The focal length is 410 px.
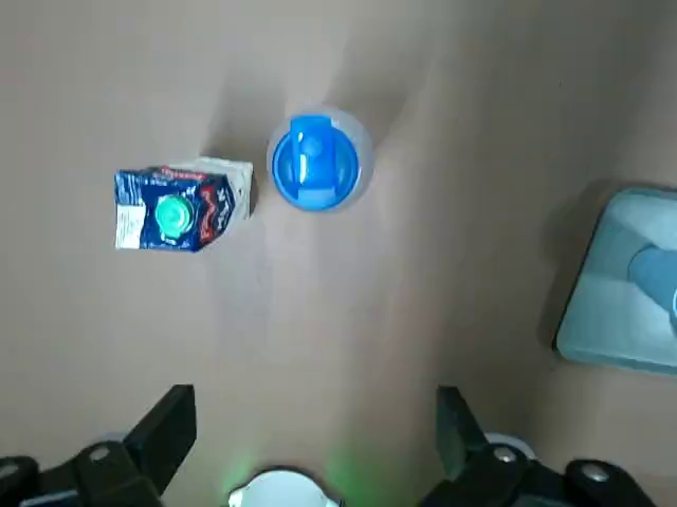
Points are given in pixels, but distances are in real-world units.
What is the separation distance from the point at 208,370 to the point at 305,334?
0.166 metres

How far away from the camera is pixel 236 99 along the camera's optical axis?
1.681 feet

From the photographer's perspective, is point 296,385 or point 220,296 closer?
point 220,296

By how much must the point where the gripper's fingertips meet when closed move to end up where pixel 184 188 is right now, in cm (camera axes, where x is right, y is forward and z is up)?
(-13.0, 20.6, 11.3)

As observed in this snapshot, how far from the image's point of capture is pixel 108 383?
2.139 feet

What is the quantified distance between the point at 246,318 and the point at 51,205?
0.312 meters

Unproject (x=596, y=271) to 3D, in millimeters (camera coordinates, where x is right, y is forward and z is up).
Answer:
(349, 556, -17)

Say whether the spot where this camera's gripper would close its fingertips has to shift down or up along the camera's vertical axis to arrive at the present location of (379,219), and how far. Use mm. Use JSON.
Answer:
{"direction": "up", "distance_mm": 105}

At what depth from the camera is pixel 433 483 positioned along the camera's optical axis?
2.258ft

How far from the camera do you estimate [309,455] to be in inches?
26.80

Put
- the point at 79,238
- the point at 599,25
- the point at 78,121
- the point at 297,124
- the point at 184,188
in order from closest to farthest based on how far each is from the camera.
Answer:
the point at 297,124
the point at 184,188
the point at 599,25
the point at 78,121
the point at 79,238

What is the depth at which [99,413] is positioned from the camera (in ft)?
2.203

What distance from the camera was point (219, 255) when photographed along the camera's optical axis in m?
0.577

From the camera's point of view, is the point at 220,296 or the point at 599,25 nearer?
the point at 599,25

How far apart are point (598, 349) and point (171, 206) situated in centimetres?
59.7

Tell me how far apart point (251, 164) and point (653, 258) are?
0.527 m

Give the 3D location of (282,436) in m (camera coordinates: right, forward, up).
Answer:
(-0.094, 0.671, -0.291)

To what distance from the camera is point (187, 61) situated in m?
0.501

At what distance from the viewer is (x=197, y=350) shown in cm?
62.6

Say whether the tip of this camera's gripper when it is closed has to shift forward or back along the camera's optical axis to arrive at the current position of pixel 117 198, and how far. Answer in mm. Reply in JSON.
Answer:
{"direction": "forward", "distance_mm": 202}

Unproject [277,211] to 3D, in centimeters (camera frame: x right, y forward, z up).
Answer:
(-8.5, 55.5, 6.4)

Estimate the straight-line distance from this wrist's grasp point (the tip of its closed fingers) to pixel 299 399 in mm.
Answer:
523

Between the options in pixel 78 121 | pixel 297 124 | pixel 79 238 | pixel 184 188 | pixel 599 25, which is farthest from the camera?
pixel 79 238

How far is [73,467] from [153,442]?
0.066 ft

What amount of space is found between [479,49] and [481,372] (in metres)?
0.445

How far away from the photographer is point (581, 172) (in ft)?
1.716
